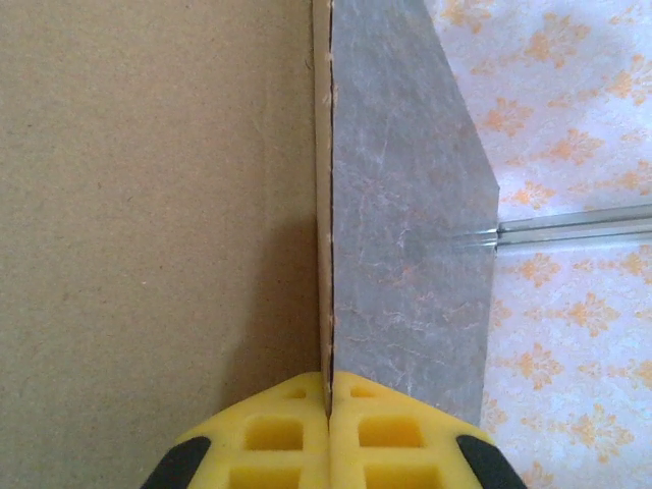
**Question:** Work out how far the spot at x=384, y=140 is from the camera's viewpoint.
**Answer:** Close to 11.3 in.

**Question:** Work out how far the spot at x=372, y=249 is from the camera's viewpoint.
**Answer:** Close to 10.2 in.

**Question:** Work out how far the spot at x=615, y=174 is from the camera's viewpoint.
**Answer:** Close to 19.2 in.

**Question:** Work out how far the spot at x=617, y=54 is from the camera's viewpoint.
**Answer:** Close to 14.8 in.

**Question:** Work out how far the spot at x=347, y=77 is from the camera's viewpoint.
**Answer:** Close to 10.0 in.

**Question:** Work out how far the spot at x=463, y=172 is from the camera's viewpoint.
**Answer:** Close to 16.8 in.

